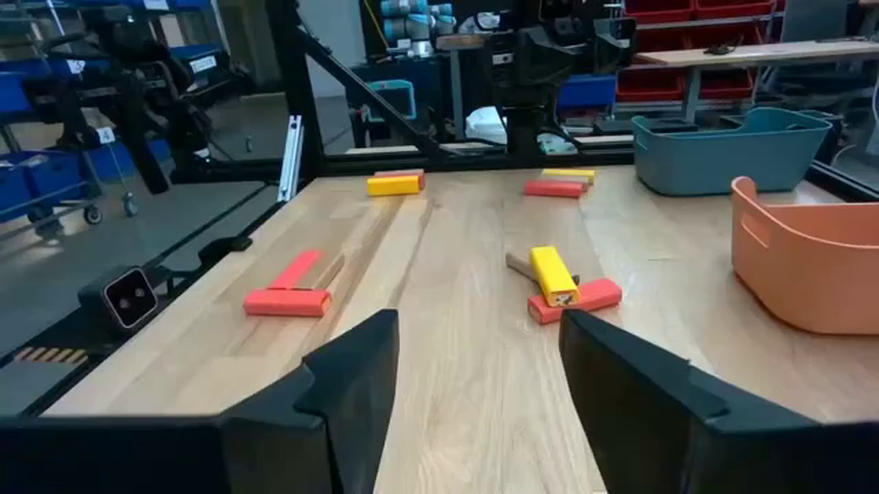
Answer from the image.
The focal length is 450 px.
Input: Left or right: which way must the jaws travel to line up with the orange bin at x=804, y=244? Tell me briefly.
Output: Should be right.
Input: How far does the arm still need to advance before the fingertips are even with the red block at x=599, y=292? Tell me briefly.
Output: Around 23.3 cm forward.
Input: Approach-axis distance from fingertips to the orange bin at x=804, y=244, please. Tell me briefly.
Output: About 17.5 cm, forward only.
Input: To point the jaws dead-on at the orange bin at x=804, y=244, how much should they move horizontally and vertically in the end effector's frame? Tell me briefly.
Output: Move 22.6 cm right and 4.3 cm down.
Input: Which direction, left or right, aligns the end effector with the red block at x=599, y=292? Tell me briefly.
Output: From what I can see, right.
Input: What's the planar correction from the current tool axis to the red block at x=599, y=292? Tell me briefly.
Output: Go 11.8 cm right and 10.6 cm down.
